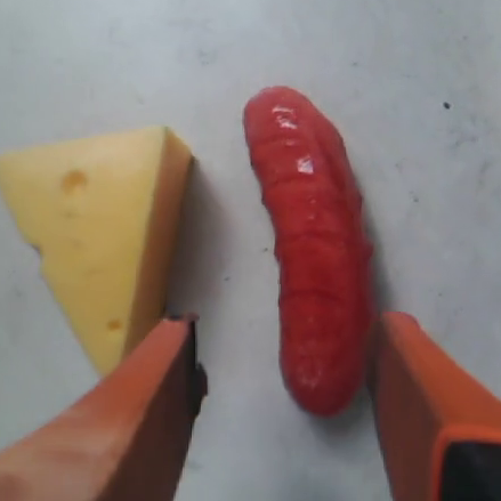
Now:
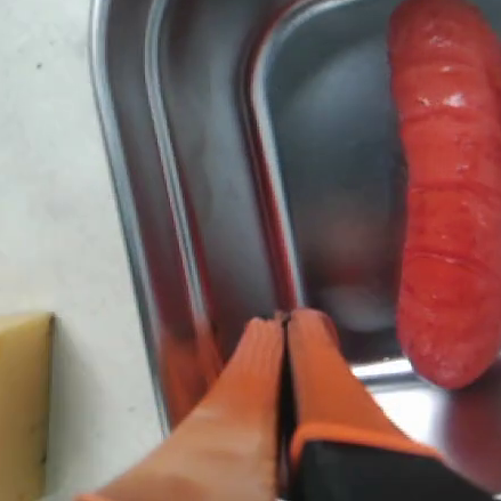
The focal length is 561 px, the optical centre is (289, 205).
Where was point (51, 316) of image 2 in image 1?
[191, 157]
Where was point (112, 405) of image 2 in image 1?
[246, 247]
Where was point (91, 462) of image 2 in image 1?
[219, 309]
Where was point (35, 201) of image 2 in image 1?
[181, 49]
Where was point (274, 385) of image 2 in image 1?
on the gripper
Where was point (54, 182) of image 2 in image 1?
[202, 31]
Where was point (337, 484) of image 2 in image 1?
on the gripper
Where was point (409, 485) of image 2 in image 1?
on the gripper
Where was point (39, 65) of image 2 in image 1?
out of view
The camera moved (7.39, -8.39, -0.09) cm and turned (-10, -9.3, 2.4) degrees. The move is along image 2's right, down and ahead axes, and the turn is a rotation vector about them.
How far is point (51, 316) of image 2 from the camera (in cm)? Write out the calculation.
Match in image 1: (191, 157)
Lens distortion: small
Without the rotation = (191, 157) rotated by (10, 9.3, -2.4) degrees = (278, 60)
Disparity in y = 60 - 316 = -256 px
Pixels from centre = 60 - 205 = -145 px
Depth = (focal length * move down - pixels from centre * move ahead) / disparity = (561 * (-8.39) - (-145) * (-0.09)) / (-256) = (-4706.79 - 13.05) / (-256) = -4719.84 / (-256) = 18.4 cm
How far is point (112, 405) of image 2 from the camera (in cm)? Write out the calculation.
Match in image 1: (246, 247)
Lens distortion: small
Without the rotation = (246, 247) rotated by (10, 9.3, -2.4) degrees = (337, 148)
Disparity in y = 148 - 405 = -257 px
Pixels from centre = 148 - 205 = -57 px
Depth = (focal length * move down - pixels from centre * move ahead) / disparity = (561 * (-8.39) - (-57) * (-0.09)) / (-257) = (-4706.79 - 5.13) / (-257) = -4711.92 / (-257) = 18.3 cm
